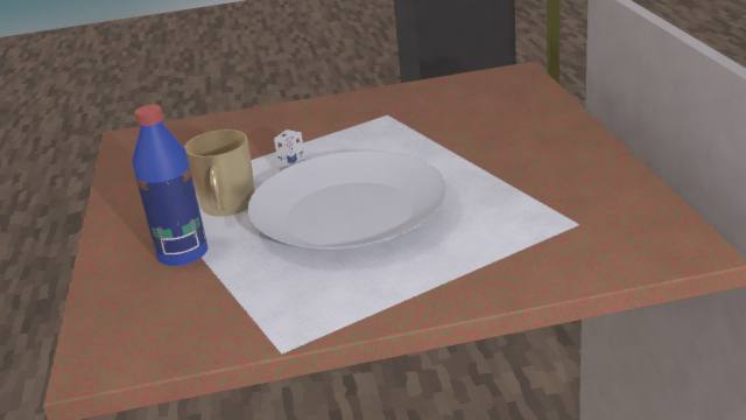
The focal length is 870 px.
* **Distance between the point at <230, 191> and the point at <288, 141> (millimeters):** 118 millimeters
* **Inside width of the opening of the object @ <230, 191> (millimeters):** 79 millimeters
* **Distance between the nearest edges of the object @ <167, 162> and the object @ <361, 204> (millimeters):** 58 millimeters
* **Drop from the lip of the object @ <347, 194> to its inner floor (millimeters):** 27 millimeters
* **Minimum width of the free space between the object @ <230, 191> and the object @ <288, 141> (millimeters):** 50 millimeters
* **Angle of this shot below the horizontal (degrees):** 29 degrees
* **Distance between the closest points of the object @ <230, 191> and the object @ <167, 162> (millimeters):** 32 millimeters
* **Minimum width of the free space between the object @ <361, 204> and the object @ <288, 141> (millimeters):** 11 millimeters
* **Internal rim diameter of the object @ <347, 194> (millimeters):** 254 millimeters
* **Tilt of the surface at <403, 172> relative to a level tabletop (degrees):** 30 degrees
